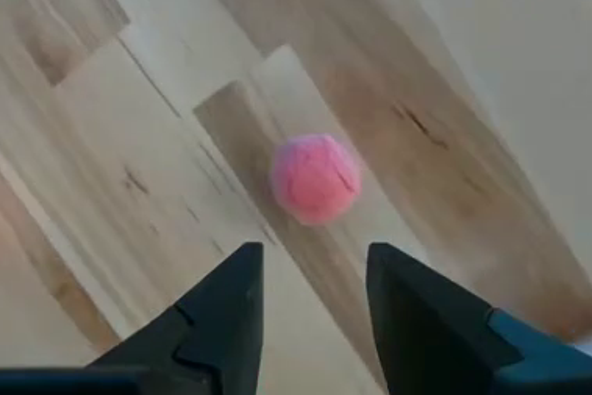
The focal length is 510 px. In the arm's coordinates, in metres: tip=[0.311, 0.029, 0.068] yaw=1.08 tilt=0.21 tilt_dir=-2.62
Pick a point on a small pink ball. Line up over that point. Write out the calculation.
Small pink ball: at (313, 177)
Going straight down, the gripper lands at: (345, 191)
Error right in the picture ≈ -0.012 m
Error up in the picture ≈ 0.005 m
Picture right, in the arm's axes = (cos(yaw), sin(yaw)) = (cos(1.08), sin(1.08)) = (0.471, 0.882)
Picture up, in the arm's axes = (-sin(yaw), cos(yaw)) = (-0.882, 0.471)
Move = error right × picture right + error up × picture up = -0.012 × (0.471, 0.882) + 0.005 × (-0.882, 0.471) = (-0.010, -0.008) m
New position = tip + move = (0.311, 0.029) + (-0.010, -0.008) = (0.301, 0.021) m
Distance to move = √((-0.010)² + (-0.008)²) = 0.013 m
Already lined up (within 0.02 m)? 0.013 < 0.02, so yes
